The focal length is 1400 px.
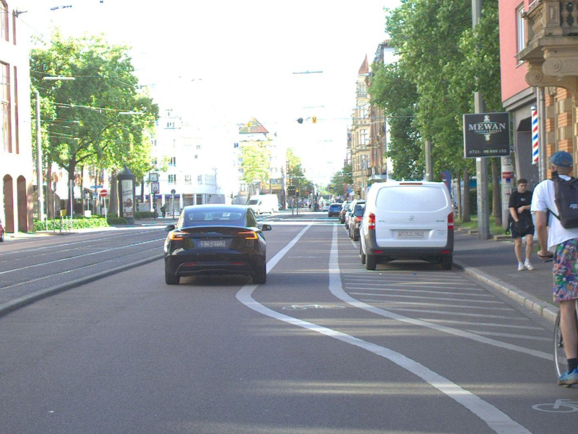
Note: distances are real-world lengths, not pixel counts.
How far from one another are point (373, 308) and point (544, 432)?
1071 centimetres

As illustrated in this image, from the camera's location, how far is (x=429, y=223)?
2934cm

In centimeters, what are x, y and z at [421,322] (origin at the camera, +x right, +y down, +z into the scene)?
(173, 137, 1829)

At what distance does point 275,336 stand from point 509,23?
32.5 metres

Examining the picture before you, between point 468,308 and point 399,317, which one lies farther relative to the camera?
point 468,308

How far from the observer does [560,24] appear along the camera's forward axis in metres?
27.2

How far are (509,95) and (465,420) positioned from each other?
121ft

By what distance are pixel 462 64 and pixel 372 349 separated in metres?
35.5

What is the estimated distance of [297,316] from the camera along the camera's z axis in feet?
63.5

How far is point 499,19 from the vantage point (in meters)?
47.2

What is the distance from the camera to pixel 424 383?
40.2ft

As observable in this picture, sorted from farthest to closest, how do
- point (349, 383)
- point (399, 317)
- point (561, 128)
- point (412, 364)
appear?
point (561, 128) > point (399, 317) > point (412, 364) > point (349, 383)

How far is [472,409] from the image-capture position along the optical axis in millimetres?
10768

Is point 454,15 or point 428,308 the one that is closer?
point 428,308

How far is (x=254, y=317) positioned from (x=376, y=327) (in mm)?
2016

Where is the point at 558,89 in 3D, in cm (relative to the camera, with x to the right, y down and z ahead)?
(569, -267, 2968)

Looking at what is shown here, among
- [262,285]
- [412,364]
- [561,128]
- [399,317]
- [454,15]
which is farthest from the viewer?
[454,15]

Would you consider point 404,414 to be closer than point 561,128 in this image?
Yes

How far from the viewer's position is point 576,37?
2716 cm

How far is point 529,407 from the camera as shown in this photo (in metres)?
11.0

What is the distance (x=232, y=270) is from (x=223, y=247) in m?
0.44

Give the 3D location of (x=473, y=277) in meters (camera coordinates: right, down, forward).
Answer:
(3.73, 1.22, 28.44)

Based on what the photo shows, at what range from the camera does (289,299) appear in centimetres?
2213
